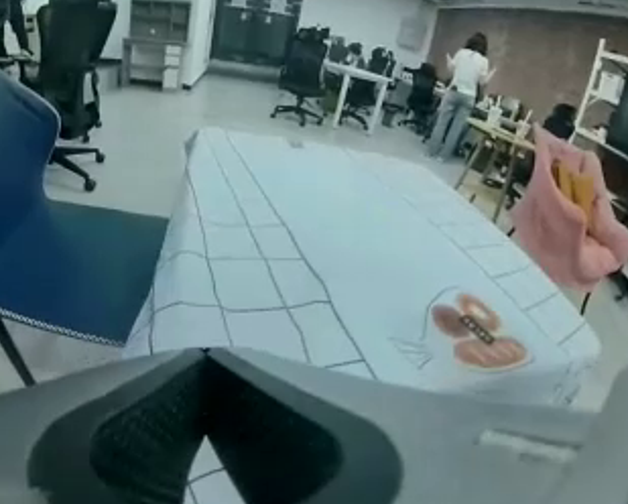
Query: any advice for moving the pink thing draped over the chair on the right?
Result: grip a fold of the fabric and lift it slowly so it doesn't snag or drag the chair along.
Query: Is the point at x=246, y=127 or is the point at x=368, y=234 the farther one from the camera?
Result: point at x=246, y=127
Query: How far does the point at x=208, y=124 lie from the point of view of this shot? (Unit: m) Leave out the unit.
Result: 2.72
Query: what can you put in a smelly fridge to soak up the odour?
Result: an open box of baking soda
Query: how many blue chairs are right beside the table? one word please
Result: one
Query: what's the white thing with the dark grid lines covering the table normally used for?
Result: it's a tablecloth, used to cover a table and protect it from spills and scratches.
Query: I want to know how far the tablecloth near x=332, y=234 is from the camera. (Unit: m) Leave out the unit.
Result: 0.44
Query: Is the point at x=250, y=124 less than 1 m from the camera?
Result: Nope.
